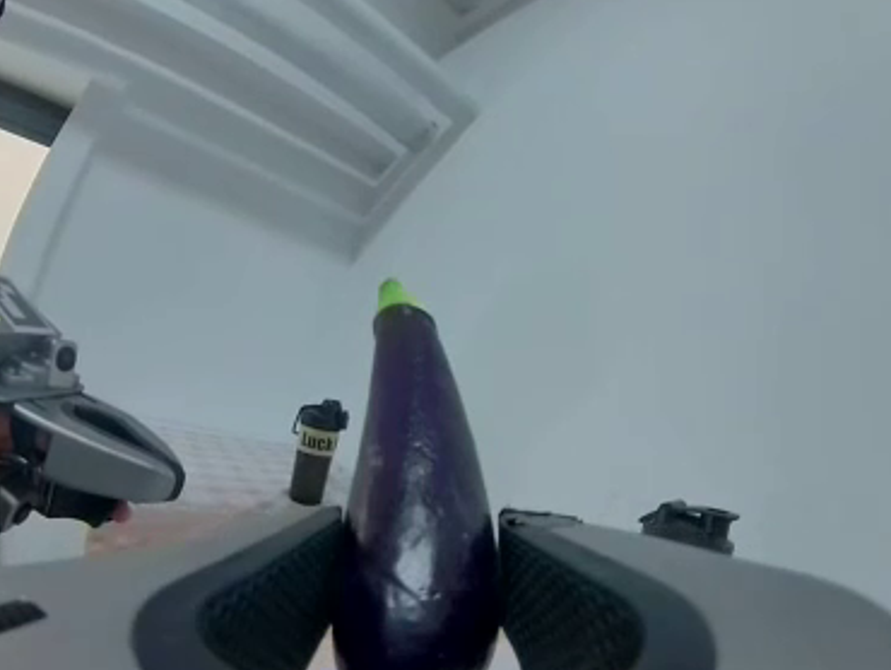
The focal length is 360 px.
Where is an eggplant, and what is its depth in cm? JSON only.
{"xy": [415, 497], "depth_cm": 10.2}
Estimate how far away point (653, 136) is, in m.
0.585
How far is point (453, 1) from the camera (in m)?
1.577
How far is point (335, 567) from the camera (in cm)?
9.7
